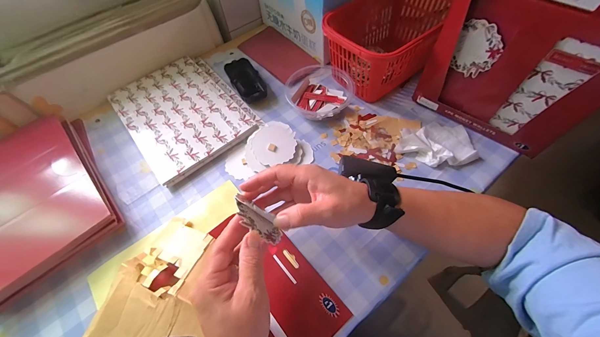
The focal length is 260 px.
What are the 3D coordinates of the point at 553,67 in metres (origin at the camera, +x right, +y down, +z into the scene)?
(0.293, -0.117, 0.297)

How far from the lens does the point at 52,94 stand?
17.72 inches

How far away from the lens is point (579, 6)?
10.37 inches

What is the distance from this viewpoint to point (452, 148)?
1.326ft

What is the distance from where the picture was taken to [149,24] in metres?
0.471

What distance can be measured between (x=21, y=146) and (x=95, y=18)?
26.6cm

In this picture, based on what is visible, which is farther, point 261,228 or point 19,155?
point 19,155

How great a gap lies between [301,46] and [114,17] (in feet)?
1.139

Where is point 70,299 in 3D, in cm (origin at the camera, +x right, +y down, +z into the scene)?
(-29.1, 16.6, 32.6)

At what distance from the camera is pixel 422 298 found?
1.518 feet

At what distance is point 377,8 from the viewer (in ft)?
1.617

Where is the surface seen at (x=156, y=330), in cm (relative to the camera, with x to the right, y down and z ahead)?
(-15.5, 17.5, 27.7)

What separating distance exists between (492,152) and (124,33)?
65.4 centimetres

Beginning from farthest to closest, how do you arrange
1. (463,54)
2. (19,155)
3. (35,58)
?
1. (19,155)
2. (35,58)
3. (463,54)

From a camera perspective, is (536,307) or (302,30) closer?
(536,307)

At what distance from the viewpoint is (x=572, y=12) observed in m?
0.259

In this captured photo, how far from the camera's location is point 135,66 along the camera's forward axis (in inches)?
20.82

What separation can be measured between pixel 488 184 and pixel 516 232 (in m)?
0.114

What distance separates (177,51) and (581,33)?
0.644 meters

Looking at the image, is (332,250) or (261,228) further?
(332,250)

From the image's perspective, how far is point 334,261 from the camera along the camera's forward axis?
329 millimetres

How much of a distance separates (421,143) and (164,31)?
0.547 m

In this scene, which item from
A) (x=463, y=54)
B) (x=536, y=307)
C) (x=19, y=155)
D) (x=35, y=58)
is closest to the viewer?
(x=536, y=307)
